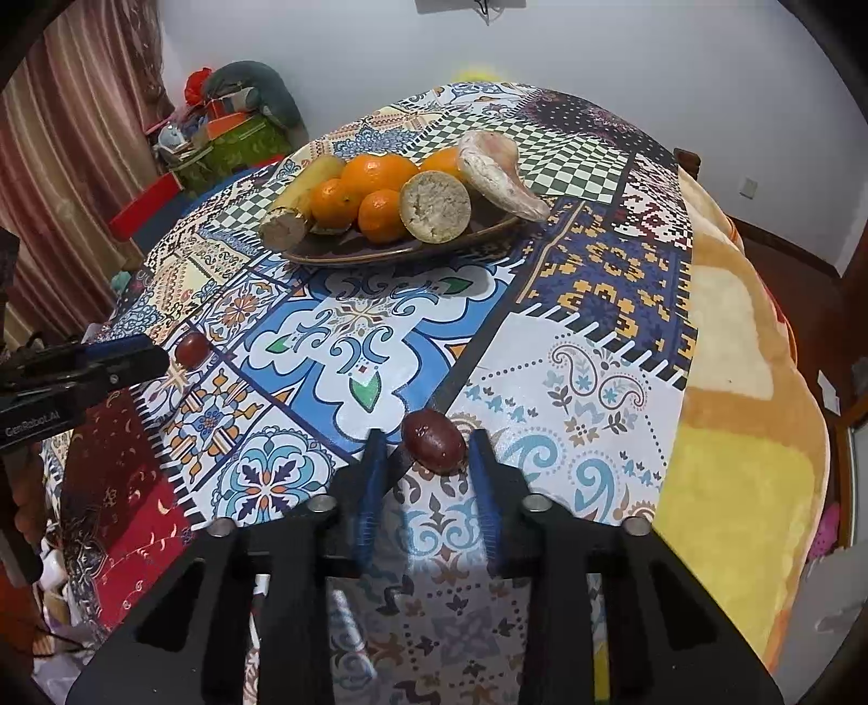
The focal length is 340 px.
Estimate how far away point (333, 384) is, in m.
0.15
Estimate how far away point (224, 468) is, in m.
0.13
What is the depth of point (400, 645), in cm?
7.7
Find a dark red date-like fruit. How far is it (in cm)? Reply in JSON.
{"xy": [432, 439], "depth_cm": 11.9}
